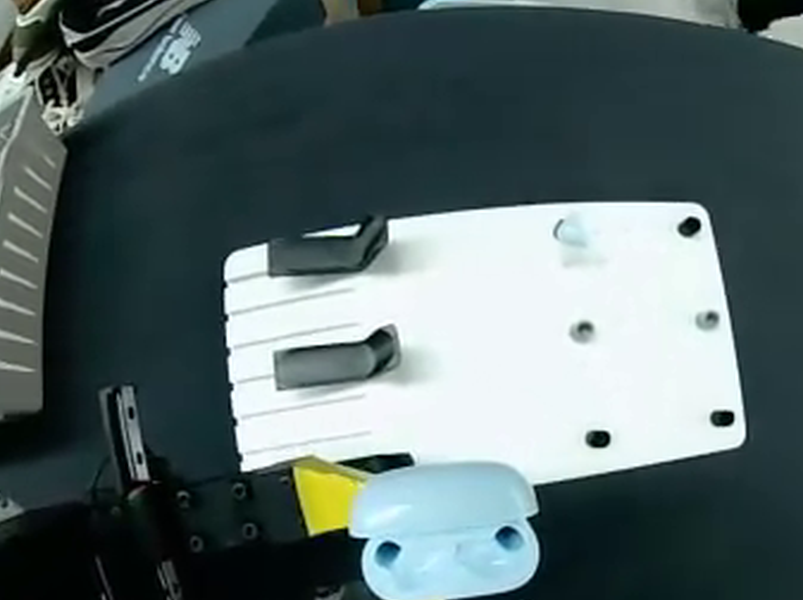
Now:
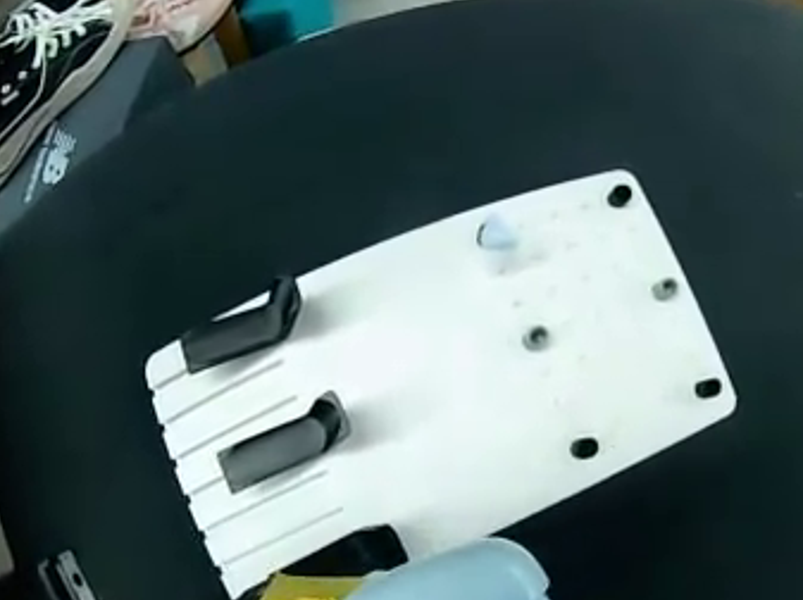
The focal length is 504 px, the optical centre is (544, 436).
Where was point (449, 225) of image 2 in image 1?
[532, 211]
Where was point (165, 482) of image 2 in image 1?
[215, 366]
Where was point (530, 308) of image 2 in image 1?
[583, 303]
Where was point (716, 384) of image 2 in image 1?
[730, 417]
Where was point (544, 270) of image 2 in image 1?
[605, 273]
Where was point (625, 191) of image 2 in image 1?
[695, 224]
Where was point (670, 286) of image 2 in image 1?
[713, 319]
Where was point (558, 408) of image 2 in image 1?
[586, 398]
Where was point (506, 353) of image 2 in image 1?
[552, 337]
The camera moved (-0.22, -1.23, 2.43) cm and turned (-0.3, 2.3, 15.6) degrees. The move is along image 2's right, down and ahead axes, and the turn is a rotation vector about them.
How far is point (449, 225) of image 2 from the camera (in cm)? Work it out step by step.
In image 1: (532, 211)
Lens distortion: too large to triangulate
Depth ≈ 24.5 cm
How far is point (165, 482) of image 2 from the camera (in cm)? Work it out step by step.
In image 1: (215, 366)
Lens distortion: too large to triangulate
Depth ≈ 21.4 cm
